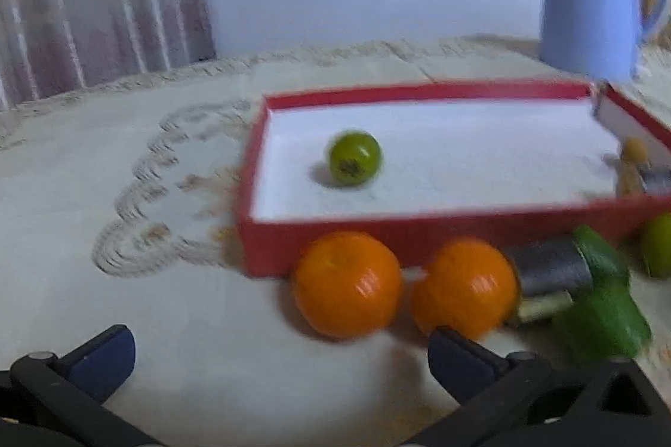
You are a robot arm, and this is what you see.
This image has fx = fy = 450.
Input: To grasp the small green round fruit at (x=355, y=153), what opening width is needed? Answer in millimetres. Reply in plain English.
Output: Width-wise, the small green round fruit at (x=355, y=153) comes in at 32 mm.
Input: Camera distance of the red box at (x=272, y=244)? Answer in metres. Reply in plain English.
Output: The estimated depth of the red box at (x=272, y=244) from the camera is 0.211 m.
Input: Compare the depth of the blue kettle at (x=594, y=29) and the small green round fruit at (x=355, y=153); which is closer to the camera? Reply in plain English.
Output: When the blue kettle at (x=594, y=29) and the small green round fruit at (x=355, y=153) are compared by distance to the camera, the closer is the small green round fruit.
